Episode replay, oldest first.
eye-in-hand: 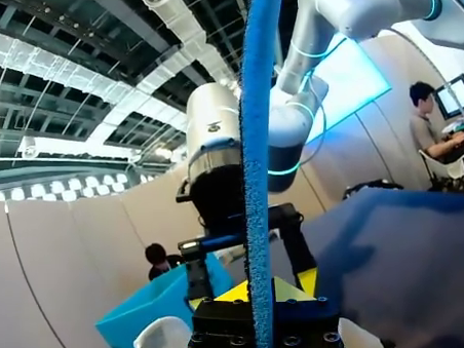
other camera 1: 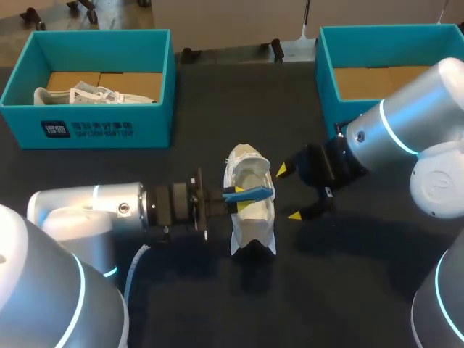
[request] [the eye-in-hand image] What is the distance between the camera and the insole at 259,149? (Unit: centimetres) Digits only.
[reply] 5.8
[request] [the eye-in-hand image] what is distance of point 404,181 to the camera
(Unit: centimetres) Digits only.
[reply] 162.4
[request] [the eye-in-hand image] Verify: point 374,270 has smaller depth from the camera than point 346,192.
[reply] Yes
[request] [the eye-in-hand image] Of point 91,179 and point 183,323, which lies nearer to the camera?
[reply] point 183,323
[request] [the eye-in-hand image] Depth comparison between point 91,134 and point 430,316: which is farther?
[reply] point 91,134
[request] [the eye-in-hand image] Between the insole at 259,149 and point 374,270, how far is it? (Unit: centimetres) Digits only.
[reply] 36.1
